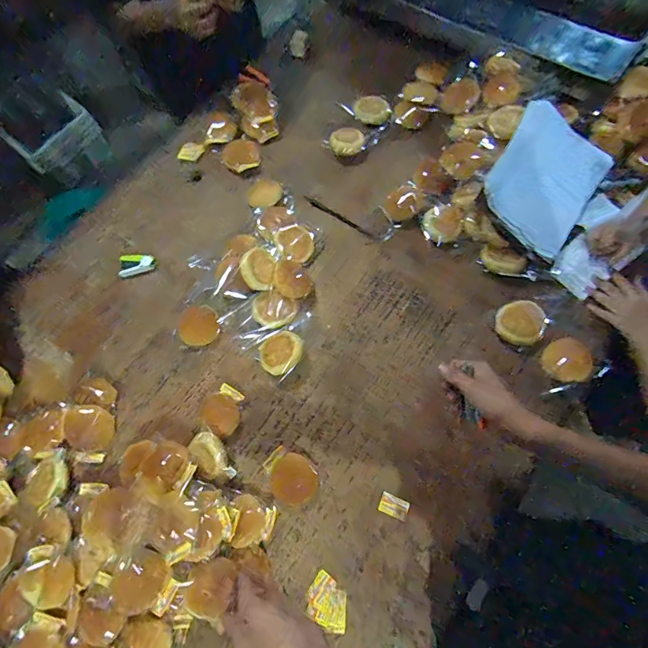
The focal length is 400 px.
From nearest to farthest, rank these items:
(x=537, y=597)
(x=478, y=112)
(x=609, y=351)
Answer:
1. (x=537, y=597)
2. (x=609, y=351)
3. (x=478, y=112)

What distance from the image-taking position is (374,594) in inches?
28.83

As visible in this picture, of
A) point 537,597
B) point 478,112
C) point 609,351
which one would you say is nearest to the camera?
point 537,597

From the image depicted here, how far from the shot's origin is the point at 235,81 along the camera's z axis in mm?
1043

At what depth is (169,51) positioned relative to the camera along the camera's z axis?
999mm

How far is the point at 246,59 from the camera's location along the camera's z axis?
101.0cm

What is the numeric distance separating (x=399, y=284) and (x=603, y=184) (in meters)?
0.573

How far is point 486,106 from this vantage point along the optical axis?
1016 millimetres

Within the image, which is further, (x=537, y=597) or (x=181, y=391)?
(x=181, y=391)

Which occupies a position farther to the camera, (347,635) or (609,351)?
(609,351)

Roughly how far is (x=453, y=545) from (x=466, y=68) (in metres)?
1.074

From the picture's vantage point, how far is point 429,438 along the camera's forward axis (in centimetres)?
80.4

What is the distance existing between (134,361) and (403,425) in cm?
60.1

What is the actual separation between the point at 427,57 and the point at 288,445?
99.1 cm

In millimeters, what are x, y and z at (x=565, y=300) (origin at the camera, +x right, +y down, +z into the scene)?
(528, -51, 863)

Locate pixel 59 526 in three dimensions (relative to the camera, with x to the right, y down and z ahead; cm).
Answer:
(-48.2, 37.0, 71.9)

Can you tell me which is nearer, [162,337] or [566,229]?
[162,337]

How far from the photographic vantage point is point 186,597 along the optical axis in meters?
0.669

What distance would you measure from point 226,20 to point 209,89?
17.4cm

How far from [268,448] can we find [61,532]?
0.394m

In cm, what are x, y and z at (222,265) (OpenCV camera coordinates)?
(-24.1, -13.8, 93.8)

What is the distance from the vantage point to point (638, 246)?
836 millimetres

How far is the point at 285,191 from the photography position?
3.211ft
